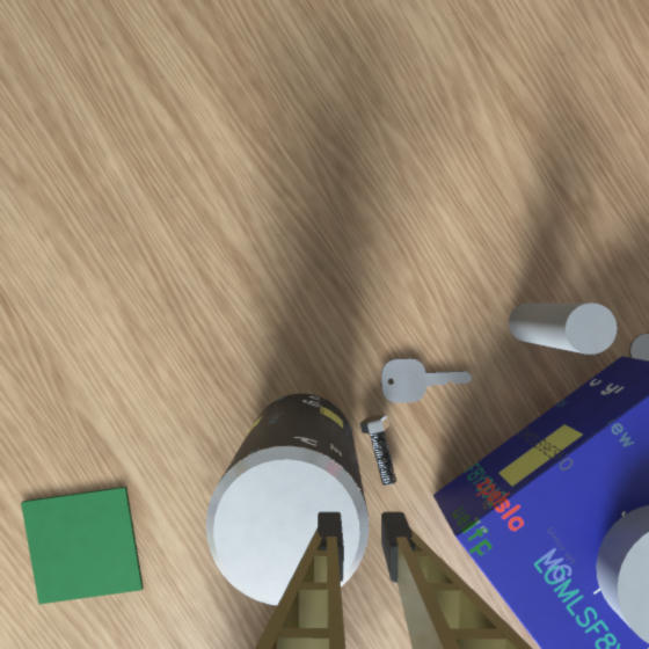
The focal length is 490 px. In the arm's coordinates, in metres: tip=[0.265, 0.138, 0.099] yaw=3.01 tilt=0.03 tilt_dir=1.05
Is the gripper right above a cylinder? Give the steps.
Cylinder: at (564, 326)
Where the gripper would land: (340, 389)
Error right in the picture ≈ 0.107 m
Error up in the picture ≈ 0.045 m
Picture right, in the arm's axes = (cos(yaw), sin(yaw)) = (cos(3.01), sin(3.01)) = (-0.991, 0.131)
Picture up, in the arm's axes = (-sin(yaw), cos(yaw)) = (-0.131, -0.991)
Move = error right × picture right + error up × picture up = 0.107 × (-0.991, 0.131) + 0.045 × (-0.131, -0.991) = (-0.112, -0.031) m
New position = tip + move = (0.265, 0.138) + (-0.112, -0.031) = (0.153, 0.107) m
Length of the move = √((-0.112)² + (-0.031)²) = 0.116 m
Lined up (within 0.02 m)? 0.116 ≥ 0.02, so no
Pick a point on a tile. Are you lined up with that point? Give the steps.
Tile: at (82, 545)
Where the gripper would land: (340, 389)
Error right in the picture ≈ -0.165 m
Error up in the picture ≈ -0.103 m
Picture right, in the arm's axes = (cos(yaw), sin(yaw)) = (cos(3.01), sin(3.01)) = (-0.991, 0.131)
Picture up, in the arm's axes = (-sin(yaw), cos(yaw)) = (-0.131, -0.991)
Move = error right × picture right + error up × picture up = -0.165 × (-0.991, 0.131) + (-0.103) × (-0.131, -0.991) = (0.177, 0.080) m
New position = tip + move = (0.265, 0.138) + (0.177, 0.080) = (0.442, 0.218) m
Length of the move = √(0.177² + 0.080²) = 0.194 m
Lined up (within 0.02 m)? 0.194 ≥ 0.02, so no
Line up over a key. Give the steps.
Key: at (414, 379)
Where the gripper would land: (340, 389)
Error right in the picture ≈ 0.046 m
Error up in the picture ≈ 0.007 m
Picture right, in the arm's axes = (cos(yaw), sin(yaw)) = (cos(3.01), sin(3.01)) = (-0.991, 0.131)
Picture up, in the arm's axes = (-sin(yaw), cos(yaw)) = (-0.131, -0.991)
Move = error right × picture right + error up × picture up = 0.046 × (-0.991, 0.131) + 0.007 × (-0.131, -0.991) = (-0.047, -0.001) m
New position = tip + move = (0.265, 0.138) + (-0.047, -0.001) = (0.218, 0.137) m
Length of the move = √((-0.047)² + (-0.001)²) = 0.047 m
Lined up before the move (within 0.02 m)? 0.047 ≥ 0.02, so no
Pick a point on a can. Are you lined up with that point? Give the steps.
Can: at (286, 496)
Where the gripper would land: (340, 389)
Error right in the picture ≈ -0.023 m
Error up in the picture ≈ -0.021 m
Picture right, in the arm's axes = (cos(yaw), sin(yaw)) = (cos(3.01), sin(3.01)) = (-0.991, 0.131)
Picture up, in the arm's axes = (-sin(yaw), cos(yaw)) = (-0.131, -0.991)
Move = error right × picture right + error up × picture up = -0.023 × (-0.991, 0.131) + (-0.021) × (-0.131, -0.991) = (0.026, 0.018) m
New position = tip + move = (0.265, 0.138) + (0.026, 0.018) = (0.291, 0.156) m
Length of the move = √(0.026² + 0.018²) = 0.032 m
Lined up (within 0.02 m)? 0.032 ≥ 0.02, so no
